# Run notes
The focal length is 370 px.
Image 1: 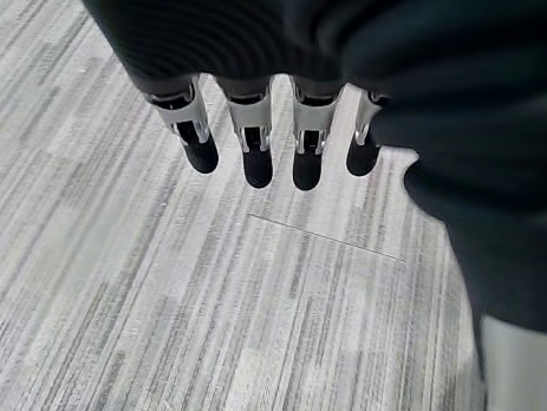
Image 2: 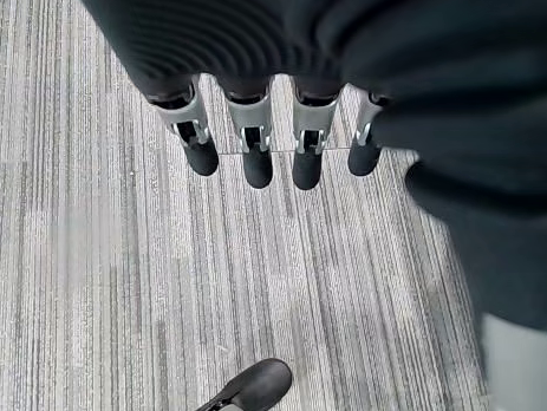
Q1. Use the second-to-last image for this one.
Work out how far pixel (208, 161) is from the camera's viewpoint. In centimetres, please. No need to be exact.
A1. ~18 centimeters

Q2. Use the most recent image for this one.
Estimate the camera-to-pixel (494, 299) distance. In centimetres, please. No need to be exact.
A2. ~10 centimeters

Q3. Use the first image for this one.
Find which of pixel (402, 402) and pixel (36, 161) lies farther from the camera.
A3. pixel (36, 161)

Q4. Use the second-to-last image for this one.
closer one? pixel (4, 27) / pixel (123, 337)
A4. pixel (123, 337)

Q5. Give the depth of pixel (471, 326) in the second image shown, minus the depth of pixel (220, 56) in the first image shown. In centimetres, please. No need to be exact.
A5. 53 centimeters

